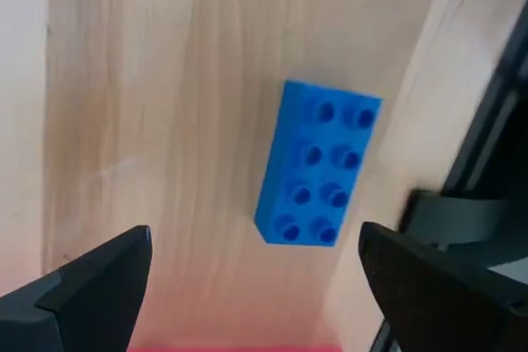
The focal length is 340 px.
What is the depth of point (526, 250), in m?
0.197
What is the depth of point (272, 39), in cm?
12.9
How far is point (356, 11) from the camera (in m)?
0.131
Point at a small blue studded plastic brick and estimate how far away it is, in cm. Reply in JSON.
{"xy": [328, 116], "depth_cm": 12.2}
